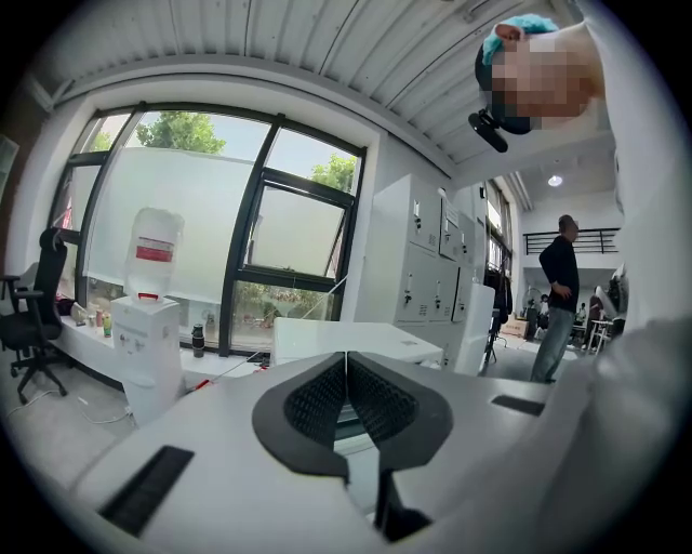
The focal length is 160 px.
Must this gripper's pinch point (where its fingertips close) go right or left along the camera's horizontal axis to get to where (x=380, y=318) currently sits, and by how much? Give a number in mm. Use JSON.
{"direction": "right", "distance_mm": 206}

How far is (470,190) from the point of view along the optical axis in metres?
2.156

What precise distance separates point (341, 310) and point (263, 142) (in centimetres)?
164.9

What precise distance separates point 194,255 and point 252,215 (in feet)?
1.860

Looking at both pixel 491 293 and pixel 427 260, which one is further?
pixel 491 293

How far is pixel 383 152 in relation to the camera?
1337 mm

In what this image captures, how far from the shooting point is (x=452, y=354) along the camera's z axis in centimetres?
115.8

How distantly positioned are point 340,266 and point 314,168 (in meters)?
1.006

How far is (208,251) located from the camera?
1054 millimetres

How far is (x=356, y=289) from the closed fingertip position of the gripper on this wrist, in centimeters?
117.3

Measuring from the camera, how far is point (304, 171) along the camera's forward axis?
4.553 ft

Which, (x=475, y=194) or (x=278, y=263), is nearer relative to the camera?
(x=278, y=263)

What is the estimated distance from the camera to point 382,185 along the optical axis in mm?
1330

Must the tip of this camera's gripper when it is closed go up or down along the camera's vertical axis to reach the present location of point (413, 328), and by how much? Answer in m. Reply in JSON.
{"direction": "down", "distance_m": 0.274}

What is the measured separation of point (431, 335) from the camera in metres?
1.004

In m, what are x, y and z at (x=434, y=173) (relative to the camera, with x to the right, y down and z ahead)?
(1.118, -1.255, 1.702)

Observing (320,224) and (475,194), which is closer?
(320,224)

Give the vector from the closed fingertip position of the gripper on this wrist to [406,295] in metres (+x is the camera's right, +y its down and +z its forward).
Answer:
(0.336, 0.068, 0.767)

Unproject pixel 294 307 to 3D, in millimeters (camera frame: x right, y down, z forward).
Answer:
(-445, 302, 1413)

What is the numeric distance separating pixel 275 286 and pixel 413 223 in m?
1.144

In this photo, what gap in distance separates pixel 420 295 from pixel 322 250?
104.2 centimetres

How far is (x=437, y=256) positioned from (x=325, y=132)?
1641mm

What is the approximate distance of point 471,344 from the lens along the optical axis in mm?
1201

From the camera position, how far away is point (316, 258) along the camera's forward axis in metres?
1.628

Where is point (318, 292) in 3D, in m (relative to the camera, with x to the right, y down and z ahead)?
(-0.237, 0.169, 1.476)

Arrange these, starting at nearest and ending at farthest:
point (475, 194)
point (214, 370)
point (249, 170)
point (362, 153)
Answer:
point (214, 370) → point (249, 170) → point (362, 153) → point (475, 194)

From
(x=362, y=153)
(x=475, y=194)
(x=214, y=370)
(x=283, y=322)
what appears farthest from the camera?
(x=475, y=194)
